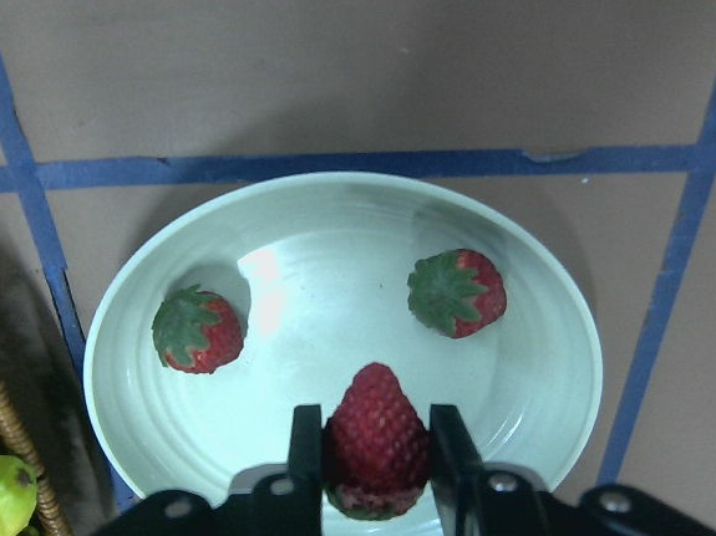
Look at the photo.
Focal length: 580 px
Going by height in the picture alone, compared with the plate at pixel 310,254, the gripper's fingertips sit lower.
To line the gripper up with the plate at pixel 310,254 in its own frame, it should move 0.022 m left and 0.042 m up.
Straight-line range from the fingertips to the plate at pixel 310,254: 0.077 m.
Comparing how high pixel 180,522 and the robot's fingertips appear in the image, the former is lower.
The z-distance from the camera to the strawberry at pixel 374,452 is 0.144 m.
